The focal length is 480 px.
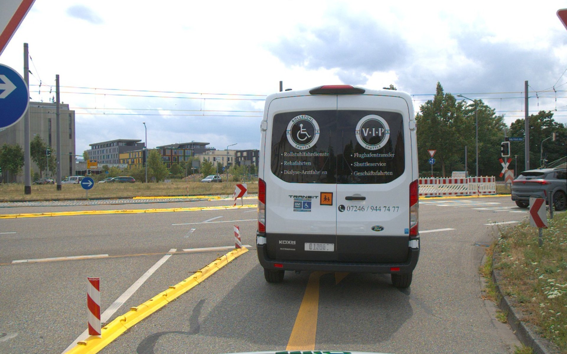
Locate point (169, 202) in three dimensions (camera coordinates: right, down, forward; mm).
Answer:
(-5436, 1247, 21827)

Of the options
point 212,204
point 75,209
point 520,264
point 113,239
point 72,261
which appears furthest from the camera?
point 212,204

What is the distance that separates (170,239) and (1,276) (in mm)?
3979

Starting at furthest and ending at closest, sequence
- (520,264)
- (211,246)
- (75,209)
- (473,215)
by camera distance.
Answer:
(75,209) → (473,215) → (211,246) → (520,264)

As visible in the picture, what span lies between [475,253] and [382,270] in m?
4.45

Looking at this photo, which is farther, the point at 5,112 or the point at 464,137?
the point at 464,137

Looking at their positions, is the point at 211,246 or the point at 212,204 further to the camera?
the point at 212,204

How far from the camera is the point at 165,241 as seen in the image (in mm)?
10492

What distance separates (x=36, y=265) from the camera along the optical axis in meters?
8.05

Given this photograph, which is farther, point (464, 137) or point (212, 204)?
point (464, 137)

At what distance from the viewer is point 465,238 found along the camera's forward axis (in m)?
10.9

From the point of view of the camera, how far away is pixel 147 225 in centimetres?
1331

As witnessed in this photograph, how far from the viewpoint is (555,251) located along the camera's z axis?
302 inches

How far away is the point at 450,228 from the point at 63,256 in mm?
9248

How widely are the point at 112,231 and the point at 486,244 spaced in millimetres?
8902

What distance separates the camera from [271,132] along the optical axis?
18.4 feet

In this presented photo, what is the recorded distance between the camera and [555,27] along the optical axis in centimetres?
494

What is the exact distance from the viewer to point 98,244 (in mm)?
10073

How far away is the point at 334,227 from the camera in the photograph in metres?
5.39

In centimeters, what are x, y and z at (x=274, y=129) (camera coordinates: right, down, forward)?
(-15, -50, 554)

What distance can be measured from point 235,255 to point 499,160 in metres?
28.5

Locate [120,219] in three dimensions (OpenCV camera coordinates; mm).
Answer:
(-5251, 1364, 14927)

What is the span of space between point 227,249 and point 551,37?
21.9 feet
